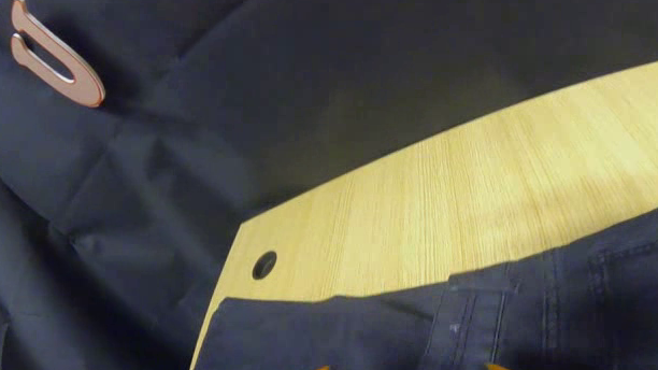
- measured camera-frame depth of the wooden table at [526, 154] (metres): 0.312
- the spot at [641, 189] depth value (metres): 0.193
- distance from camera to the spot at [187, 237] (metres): 0.667
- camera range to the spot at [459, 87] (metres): 0.369
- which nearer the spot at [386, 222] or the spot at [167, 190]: spot at [386, 222]
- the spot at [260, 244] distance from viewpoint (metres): 0.547
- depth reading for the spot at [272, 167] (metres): 0.516
